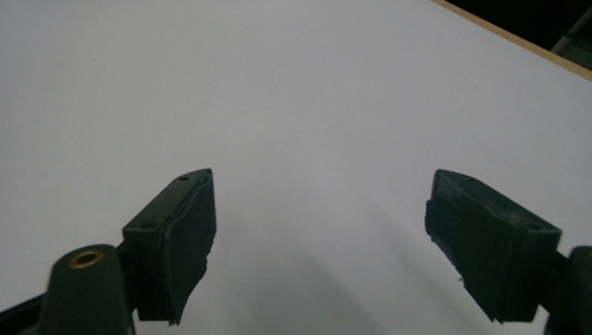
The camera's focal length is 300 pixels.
3D distance between the surface at [74, 57] and the surface at [18, 131]: 6.9 cm
the surface at [358, 115] vs the surface at [462, 261] nearer camera: the surface at [462, 261]
the surface at [18, 131] vs the surface at [461, 63] farther: the surface at [461, 63]
the surface at [210, 165] camera distance: 15.5 cm
closer: the surface at [74, 57] or the surface at [467, 211]: the surface at [467, 211]
d(the surface at [461, 63], the surface at [462, 261]): 25.7 cm
the surface at [467, 211]–the surface at [210, 165] distance: 11.8 cm
